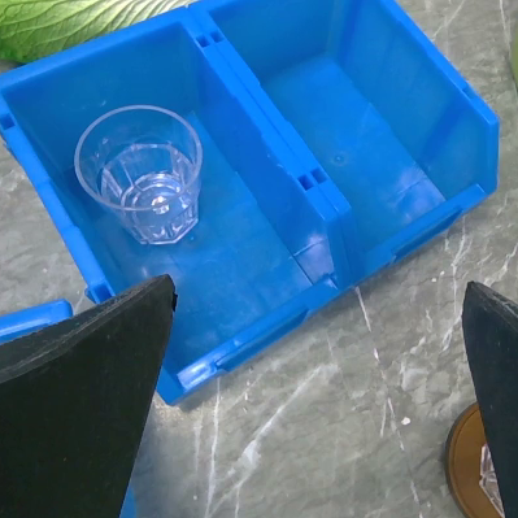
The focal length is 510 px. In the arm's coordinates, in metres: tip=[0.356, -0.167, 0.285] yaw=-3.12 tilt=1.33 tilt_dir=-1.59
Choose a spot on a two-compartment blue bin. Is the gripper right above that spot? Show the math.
Two-compartment blue bin: at (352, 144)
Spot straight below the gripper: (269, 402)
Gap right in the image ~ 0.061 m
Gap up in the image ~ 0.236 m
Image right, in the arm's axes = (cos(yaw), sin(yaw)) = (cos(-3.12), sin(-3.12)) = (-1.000, -0.022)
Image up, in the arm's axes = (-sin(yaw), cos(yaw)) = (0.022, -1.000)
Move = gap right * image right + gap up * image up = 0.061 * (-1.000, -0.022) + 0.236 * (0.022, -1.000) = (-0.056, -0.237) m
Goal = tip + move = (0.356, -0.167) + (-0.056, -0.237) = (0.300, -0.404) m
Distance to move = sqrt((-0.056)**2 + (-0.237)**2) = 0.244 m
Lined up (within 0.02 m)? 0.244 >= 0.02, so no
